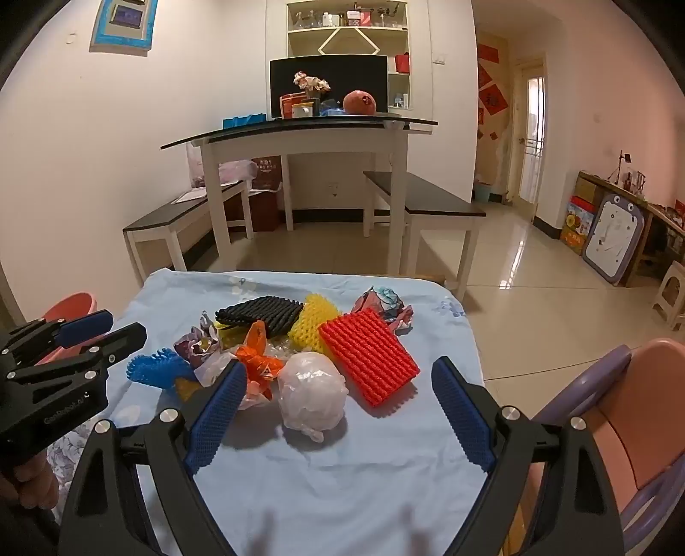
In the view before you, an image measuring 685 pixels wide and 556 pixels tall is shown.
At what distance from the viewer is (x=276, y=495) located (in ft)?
0.50

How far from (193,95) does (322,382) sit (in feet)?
6.29

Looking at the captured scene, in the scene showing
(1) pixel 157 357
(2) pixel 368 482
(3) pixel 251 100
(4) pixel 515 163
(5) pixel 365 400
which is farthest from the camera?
(4) pixel 515 163

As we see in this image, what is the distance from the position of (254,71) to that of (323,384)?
2145 mm

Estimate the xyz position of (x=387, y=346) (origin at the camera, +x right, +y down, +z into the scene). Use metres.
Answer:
(0.044, 0.053, 0.242)

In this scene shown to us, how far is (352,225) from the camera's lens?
195.6cm

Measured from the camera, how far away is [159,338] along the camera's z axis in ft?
0.97

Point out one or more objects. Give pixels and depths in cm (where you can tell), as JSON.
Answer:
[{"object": "red foam net", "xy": [367, 355]}, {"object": "white plastic ball", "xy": [312, 391], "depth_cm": 18.3}]

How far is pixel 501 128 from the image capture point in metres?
2.38

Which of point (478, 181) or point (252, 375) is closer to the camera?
point (252, 375)

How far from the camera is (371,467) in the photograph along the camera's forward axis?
0.17 m

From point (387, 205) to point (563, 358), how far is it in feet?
5.25

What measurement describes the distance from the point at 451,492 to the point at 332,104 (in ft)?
5.14

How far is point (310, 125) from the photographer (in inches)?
25.41

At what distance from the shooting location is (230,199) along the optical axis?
174.6cm

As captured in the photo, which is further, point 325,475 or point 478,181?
point 478,181

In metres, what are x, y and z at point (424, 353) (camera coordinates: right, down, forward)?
(0.091, 0.069, 0.272)

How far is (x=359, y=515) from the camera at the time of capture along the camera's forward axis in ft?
0.45
